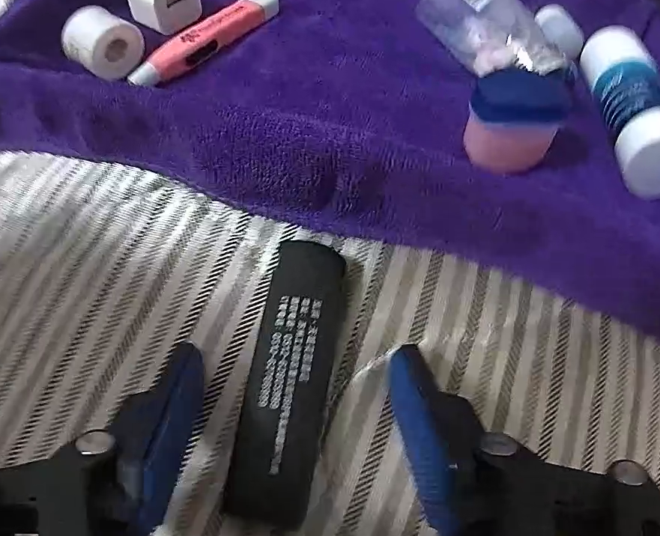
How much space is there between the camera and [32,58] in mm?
166

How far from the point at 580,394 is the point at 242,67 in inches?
7.12

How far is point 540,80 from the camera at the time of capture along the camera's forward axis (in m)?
0.135

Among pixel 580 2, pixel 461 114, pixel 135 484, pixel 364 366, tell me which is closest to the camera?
pixel 135 484

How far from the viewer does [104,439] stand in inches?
2.92

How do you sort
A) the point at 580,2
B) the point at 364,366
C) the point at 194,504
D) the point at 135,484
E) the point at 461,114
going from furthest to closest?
the point at 580,2 > the point at 461,114 > the point at 364,366 > the point at 194,504 > the point at 135,484

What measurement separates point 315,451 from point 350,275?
5.5 centimetres

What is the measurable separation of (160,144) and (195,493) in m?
0.105

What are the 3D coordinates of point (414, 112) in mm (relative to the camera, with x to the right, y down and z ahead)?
(34, -60, 172)

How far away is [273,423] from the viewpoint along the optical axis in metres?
0.108

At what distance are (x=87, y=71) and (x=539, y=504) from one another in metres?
0.228

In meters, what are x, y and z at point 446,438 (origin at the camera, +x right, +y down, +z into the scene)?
(0.023, 0.033, 0.083)

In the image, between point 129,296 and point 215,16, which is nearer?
point 129,296

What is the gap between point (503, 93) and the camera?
132 mm

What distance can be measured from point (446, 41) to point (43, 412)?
21.5cm

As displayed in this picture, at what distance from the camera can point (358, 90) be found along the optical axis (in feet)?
0.581

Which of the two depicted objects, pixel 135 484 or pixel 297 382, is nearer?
pixel 135 484

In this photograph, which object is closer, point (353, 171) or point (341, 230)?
point (353, 171)

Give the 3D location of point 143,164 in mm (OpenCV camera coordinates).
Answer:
(-66, -37, 152)

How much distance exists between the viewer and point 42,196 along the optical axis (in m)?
0.153

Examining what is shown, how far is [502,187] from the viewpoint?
0.113 metres

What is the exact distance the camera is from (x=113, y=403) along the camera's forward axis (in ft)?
0.384

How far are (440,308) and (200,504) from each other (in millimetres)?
88
